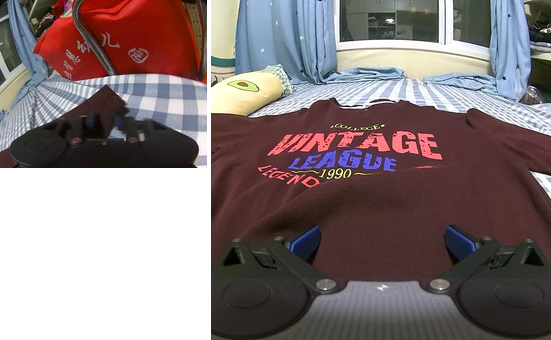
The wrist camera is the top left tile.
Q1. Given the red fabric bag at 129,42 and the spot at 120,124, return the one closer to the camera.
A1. spot at 120,124

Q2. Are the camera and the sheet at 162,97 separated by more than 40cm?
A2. No

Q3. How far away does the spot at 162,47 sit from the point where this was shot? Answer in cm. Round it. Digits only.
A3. 13

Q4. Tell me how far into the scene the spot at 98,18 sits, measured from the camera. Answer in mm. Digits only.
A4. 141

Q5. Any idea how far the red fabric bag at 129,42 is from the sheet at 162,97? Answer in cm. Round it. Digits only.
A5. 11

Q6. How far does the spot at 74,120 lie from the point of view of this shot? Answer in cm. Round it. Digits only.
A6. 9

